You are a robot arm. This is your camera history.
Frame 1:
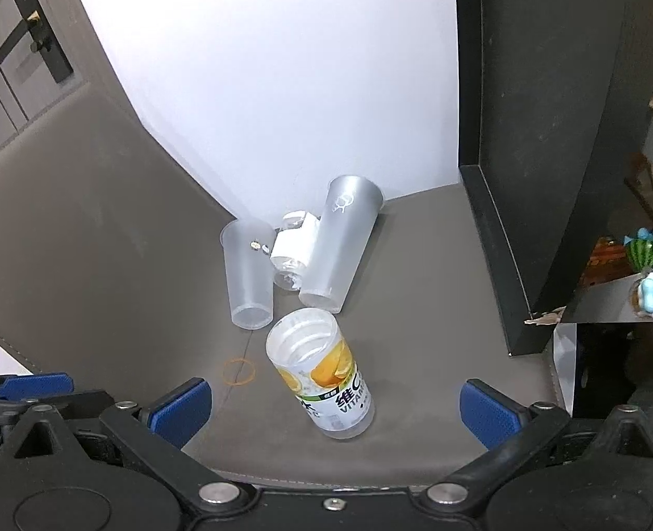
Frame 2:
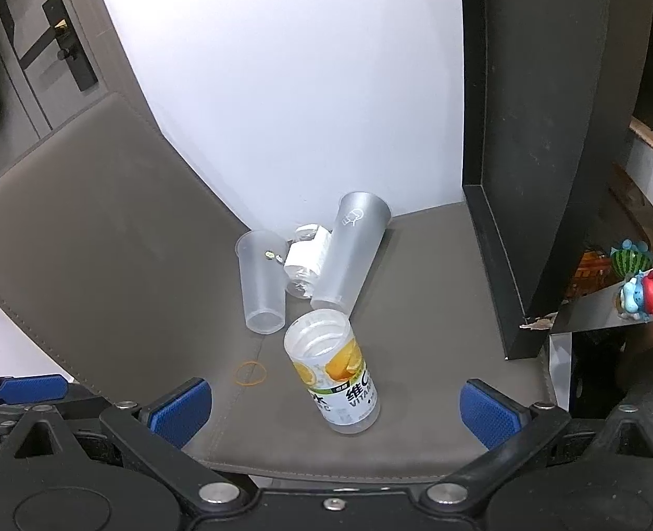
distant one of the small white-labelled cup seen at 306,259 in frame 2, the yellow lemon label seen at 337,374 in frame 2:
small white-labelled cup
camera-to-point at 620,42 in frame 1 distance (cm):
12.8
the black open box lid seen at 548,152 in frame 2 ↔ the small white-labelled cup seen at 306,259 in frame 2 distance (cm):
34.9
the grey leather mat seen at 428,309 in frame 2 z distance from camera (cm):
48.8
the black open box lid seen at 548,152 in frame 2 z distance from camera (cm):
28.9
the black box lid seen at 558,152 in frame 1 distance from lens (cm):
25.3
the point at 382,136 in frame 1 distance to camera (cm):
53.8
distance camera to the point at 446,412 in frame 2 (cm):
37.5
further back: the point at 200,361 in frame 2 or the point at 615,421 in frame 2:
point at 200,361 in frame 2
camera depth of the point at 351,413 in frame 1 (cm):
31.8
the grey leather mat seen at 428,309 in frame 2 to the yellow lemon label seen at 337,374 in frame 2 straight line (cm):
21.8
